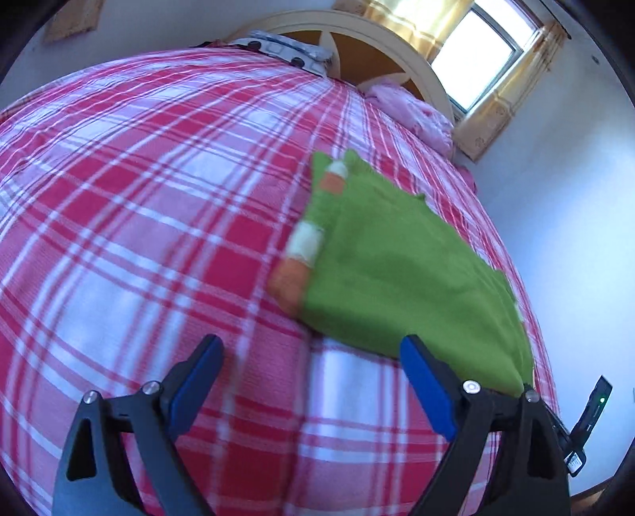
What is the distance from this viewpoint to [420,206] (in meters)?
0.331

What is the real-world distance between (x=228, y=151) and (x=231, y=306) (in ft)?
0.559

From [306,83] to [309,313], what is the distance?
835mm

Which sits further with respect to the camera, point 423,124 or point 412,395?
point 423,124

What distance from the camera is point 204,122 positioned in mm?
231

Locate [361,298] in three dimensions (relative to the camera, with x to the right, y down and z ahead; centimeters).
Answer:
(3.3, 1.7, 15.3)

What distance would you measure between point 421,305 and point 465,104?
1993 millimetres

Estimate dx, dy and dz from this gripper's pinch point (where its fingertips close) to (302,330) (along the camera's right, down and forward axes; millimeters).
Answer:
(-4, 0, 9)

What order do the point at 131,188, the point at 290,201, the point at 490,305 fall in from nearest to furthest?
the point at 131,188 → the point at 290,201 → the point at 490,305

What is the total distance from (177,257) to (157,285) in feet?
0.076

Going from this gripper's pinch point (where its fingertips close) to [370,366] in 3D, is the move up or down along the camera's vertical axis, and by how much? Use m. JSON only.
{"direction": "down", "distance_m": 0.024}

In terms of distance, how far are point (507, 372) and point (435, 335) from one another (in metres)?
0.141

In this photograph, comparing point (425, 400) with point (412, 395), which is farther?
point (412, 395)

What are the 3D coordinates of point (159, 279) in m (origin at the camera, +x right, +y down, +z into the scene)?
(-0.082, 0.004, 0.116)

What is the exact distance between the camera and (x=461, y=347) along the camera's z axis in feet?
0.570

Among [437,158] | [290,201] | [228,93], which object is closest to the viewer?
[290,201]

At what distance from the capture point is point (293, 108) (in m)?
0.369

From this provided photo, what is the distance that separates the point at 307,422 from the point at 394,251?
15.6 centimetres

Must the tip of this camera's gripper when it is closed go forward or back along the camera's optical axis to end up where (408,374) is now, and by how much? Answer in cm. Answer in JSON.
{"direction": "back", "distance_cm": 3.2}

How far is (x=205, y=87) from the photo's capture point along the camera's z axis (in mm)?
296

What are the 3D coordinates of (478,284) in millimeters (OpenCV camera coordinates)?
(219, 17, 262)

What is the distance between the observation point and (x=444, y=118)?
1066 mm

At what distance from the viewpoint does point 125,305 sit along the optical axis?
0.097 metres

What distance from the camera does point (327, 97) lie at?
2.022 ft

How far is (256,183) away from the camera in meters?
0.204

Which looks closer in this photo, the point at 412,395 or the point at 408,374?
the point at 408,374

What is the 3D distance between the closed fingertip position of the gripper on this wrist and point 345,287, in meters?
0.041
